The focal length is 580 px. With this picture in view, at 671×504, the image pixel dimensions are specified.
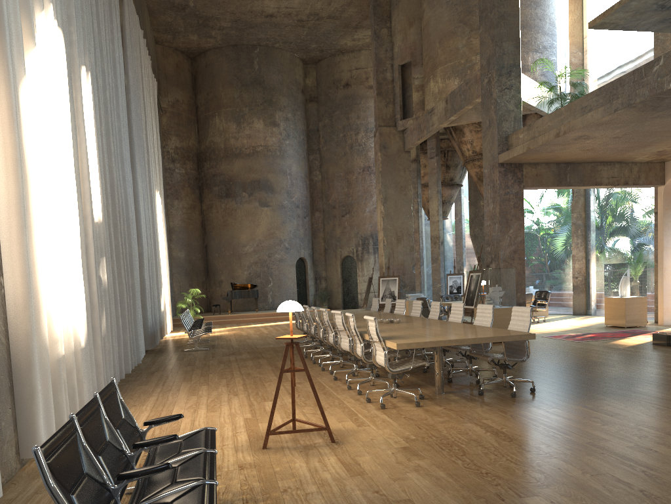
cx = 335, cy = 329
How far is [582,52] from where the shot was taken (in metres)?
17.4

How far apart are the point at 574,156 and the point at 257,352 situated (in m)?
7.99

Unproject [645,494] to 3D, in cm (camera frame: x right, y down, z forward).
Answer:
(196, 104, 364)

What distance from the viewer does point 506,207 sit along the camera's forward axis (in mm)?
12794

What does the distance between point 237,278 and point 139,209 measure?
12106mm

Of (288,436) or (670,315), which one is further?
(670,315)

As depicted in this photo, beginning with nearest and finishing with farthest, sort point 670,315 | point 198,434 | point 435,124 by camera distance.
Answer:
point 198,434 < point 670,315 < point 435,124

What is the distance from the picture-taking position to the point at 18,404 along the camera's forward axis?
4788 mm

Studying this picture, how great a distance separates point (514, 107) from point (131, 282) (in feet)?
29.3

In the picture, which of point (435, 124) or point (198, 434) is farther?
point (435, 124)

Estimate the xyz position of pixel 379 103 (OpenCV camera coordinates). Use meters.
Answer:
(1.45, -7.54, 19.18)

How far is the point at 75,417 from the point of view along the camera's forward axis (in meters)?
2.88

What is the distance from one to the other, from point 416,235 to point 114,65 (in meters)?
12.5

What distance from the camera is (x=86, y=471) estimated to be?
9.12ft

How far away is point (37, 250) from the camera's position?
5.04 metres

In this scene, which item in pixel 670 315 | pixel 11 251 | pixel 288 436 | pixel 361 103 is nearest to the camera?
pixel 11 251

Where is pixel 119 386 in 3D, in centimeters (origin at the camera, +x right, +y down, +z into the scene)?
(-330, 87, 879)

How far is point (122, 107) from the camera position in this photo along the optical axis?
1104cm

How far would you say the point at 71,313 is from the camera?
6.18 m

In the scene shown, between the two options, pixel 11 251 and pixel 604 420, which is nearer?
pixel 11 251

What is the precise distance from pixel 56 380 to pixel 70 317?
0.76 meters

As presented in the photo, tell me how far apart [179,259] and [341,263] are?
7.26 meters

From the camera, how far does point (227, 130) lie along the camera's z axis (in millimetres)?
24662
